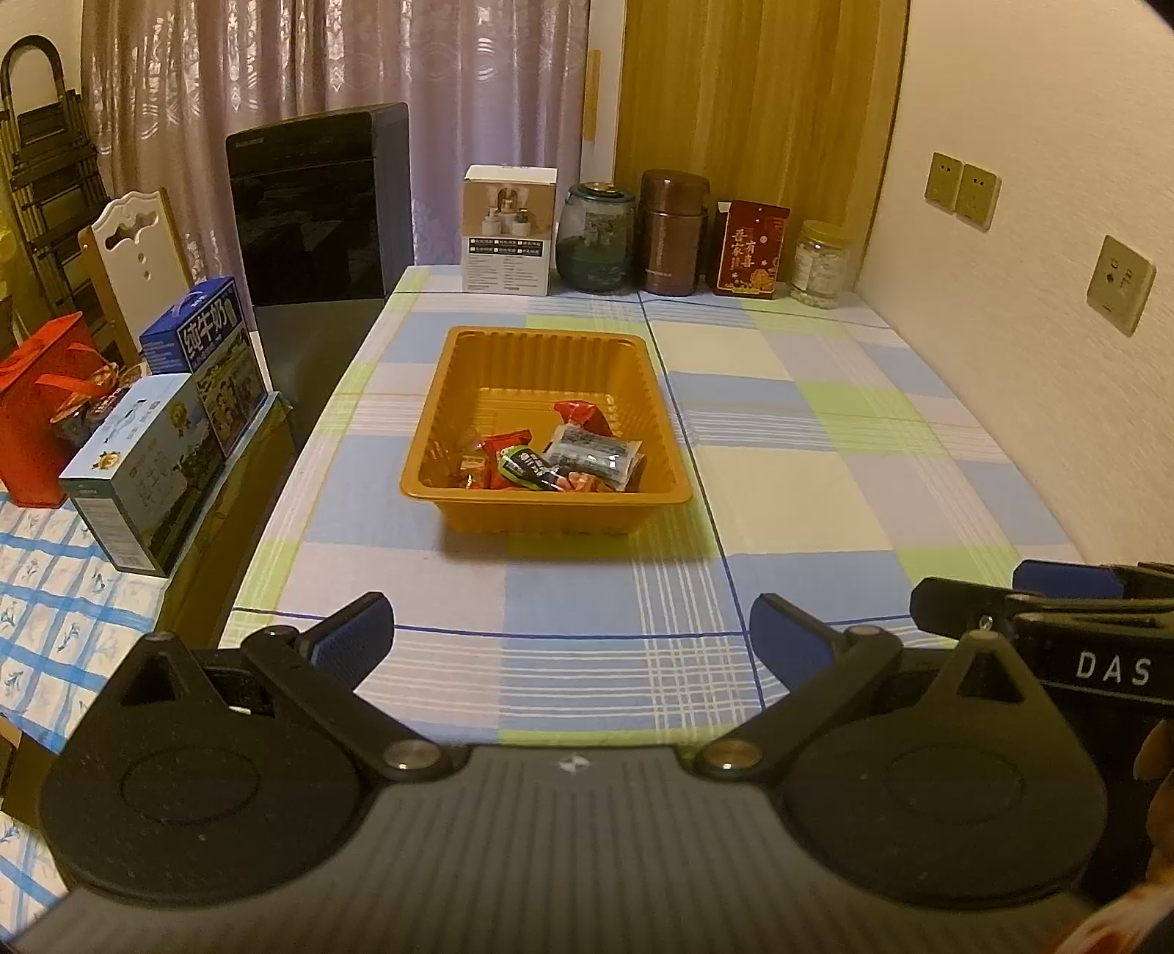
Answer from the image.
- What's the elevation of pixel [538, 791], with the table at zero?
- Its height is 26.9 cm.
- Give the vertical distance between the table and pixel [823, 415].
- Its height is 0.0 cm.
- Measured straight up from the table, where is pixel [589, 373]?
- It's 1.9 cm up.
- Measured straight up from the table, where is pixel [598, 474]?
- Its height is 2.3 cm.
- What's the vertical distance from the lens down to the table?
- It's 33.2 cm up.
